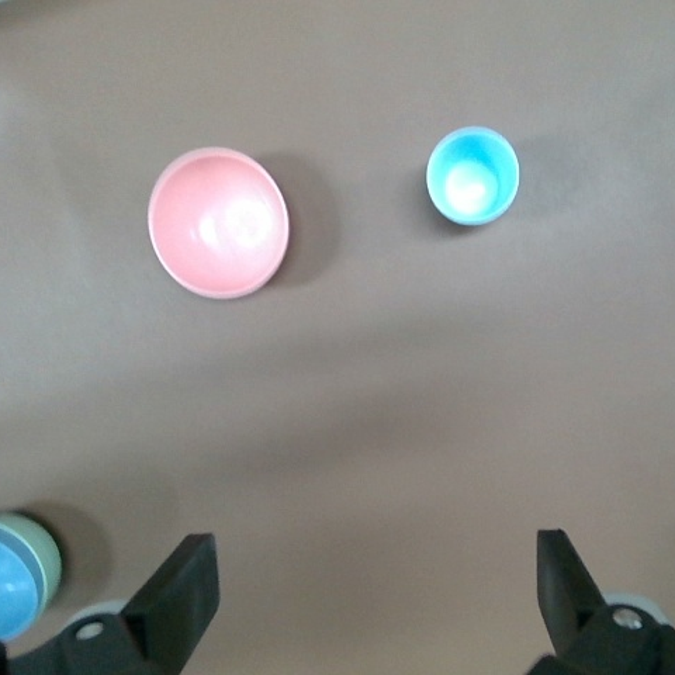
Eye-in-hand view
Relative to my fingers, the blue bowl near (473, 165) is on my right.
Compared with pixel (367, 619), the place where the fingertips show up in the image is higher.
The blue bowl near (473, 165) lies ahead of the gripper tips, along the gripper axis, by 382 mm.
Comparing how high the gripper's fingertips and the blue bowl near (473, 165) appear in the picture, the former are lower.
